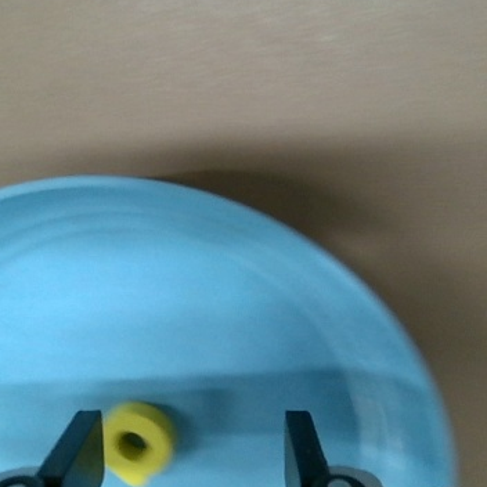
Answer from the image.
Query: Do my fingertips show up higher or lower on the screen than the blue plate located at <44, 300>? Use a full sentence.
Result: In the camera image, the fingertips appear lower than the blue plate located at <44, 300>.
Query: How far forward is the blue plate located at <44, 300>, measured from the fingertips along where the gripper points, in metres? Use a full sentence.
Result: For the fingertips to be even with the blue plate located at <44, 300>, the arm must advance 0.010 m.
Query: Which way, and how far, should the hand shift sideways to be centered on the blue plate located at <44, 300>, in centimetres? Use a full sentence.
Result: Relative to the jaws, the side-to-side position of the blue plate located at <44, 300> is 4.7 cm to the left.
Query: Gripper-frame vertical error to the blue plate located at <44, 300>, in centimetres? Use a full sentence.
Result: The gripper's vertical error to the blue plate located at <44, 300>, expressed in its own frame, is 4.0 cm up.
